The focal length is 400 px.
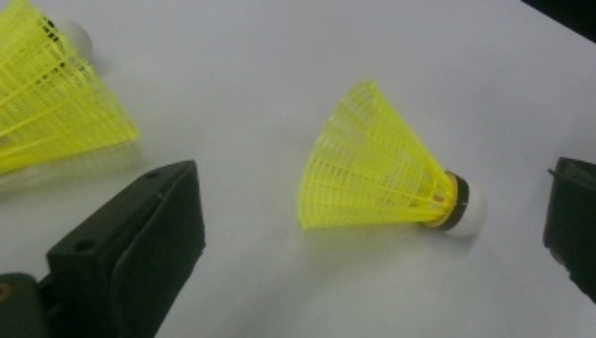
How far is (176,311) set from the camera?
0.483 feet

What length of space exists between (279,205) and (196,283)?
47mm

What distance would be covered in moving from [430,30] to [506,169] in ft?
0.448

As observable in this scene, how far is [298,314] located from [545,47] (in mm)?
315

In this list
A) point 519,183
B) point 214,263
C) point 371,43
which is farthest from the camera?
point 371,43

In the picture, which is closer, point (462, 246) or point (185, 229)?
point (185, 229)

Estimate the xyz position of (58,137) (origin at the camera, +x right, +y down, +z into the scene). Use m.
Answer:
(-0.088, -0.012, 0.155)

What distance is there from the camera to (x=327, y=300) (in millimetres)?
158

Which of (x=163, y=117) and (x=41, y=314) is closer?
(x=41, y=314)

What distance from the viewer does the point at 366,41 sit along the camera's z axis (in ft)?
0.903

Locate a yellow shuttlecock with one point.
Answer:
[384, 169]

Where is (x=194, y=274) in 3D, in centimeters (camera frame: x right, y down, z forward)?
(-3.8, 3.9, 15.6)

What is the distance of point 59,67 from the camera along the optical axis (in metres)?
0.139

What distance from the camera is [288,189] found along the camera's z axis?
18.7 centimetres

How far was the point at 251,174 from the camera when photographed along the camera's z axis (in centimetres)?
18.9

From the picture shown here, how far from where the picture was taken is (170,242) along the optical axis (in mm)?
81

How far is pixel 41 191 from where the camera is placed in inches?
6.56

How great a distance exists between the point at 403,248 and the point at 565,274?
0.084 m
